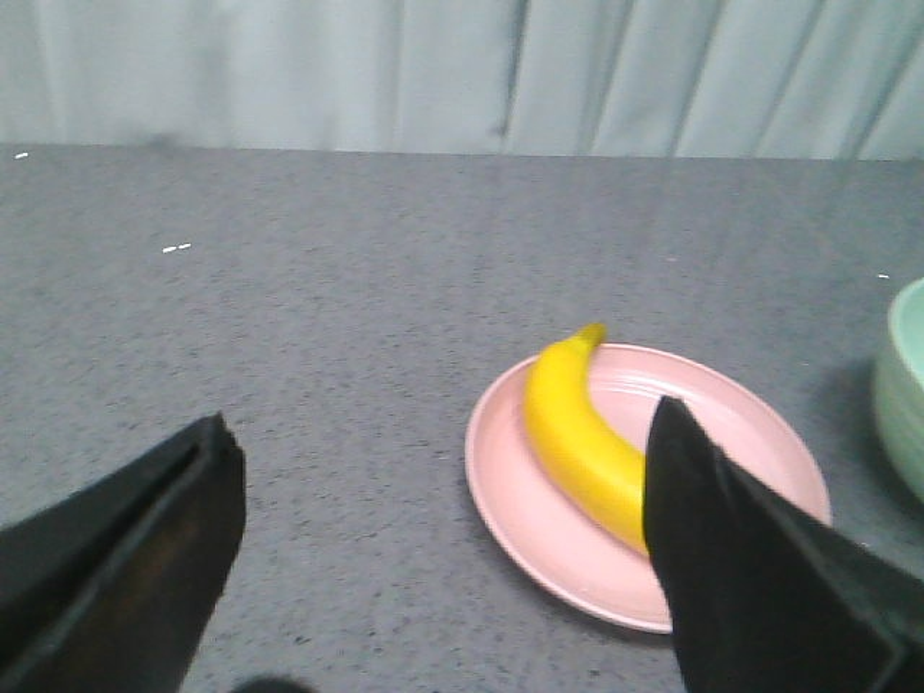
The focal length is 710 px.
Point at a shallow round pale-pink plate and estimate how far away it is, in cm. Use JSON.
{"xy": [585, 566], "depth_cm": 36.4}
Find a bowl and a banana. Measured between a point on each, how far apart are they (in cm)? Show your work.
Bowl: at (900, 361), depth ≈ 36.8 cm
Banana: at (592, 462), depth ≈ 37.1 cm
Difference across the image ≈ 16.6 cm
Depth difference = 37.1 − 36.8 = 0.3 cm
Straight-line distance = √(difference across the image² + depth difference²) = √(16.6² + 0.3²) = 16.6 cm
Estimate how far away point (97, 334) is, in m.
0.483
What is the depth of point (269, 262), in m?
0.565
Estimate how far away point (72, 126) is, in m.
0.681
